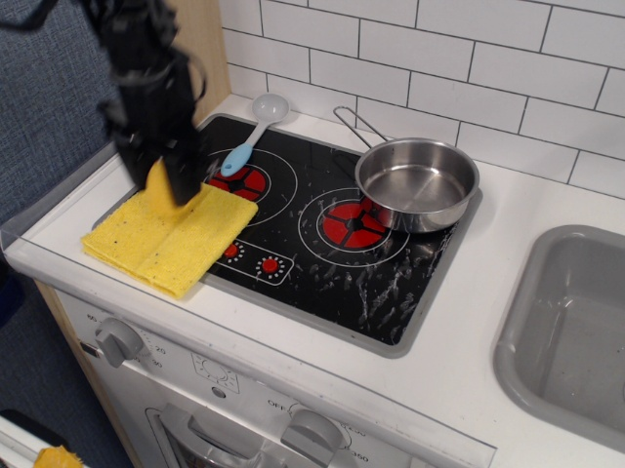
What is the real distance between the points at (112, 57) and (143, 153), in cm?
9.5
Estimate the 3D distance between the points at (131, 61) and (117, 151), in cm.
8.9
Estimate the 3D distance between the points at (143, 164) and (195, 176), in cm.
4.4
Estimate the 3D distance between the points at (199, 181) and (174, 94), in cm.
7.3
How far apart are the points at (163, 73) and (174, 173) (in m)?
0.072
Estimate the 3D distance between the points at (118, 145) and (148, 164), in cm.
3.3
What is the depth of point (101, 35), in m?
0.382
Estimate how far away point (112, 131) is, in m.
0.455
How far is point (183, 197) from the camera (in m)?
0.449
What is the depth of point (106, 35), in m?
0.372
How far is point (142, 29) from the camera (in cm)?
36.8
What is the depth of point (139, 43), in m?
0.374
